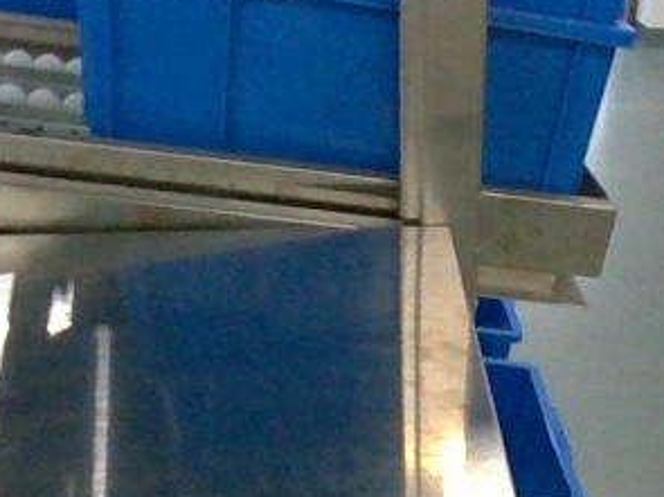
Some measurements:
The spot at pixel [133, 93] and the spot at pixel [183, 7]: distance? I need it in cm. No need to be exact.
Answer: The direct distance between the spot at pixel [133, 93] and the spot at pixel [183, 7] works out to 9 centimetres.
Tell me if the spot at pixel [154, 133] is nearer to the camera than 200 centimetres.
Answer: yes
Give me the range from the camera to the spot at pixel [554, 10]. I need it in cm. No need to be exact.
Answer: The range from the camera to the spot at pixel [554, 10] is 78 centimetres.
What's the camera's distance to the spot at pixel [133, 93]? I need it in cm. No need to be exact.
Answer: Along the camera's viewing axis, the spot at pixel [133, 93] is 83 centimetres out.
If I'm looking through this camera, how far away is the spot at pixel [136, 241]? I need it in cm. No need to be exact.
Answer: In camera coordinates, the spot at pixel [136, 241] has a depth of 76 centimetres.
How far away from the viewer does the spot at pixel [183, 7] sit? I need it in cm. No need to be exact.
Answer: From the look of it, the spot at pixel [183, 7] is 80 centimetres from the camera.
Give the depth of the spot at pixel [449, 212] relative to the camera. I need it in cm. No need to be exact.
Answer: Along the camera's viewing axis, the spot at pixel [449, 212] is 75 centimetres out.
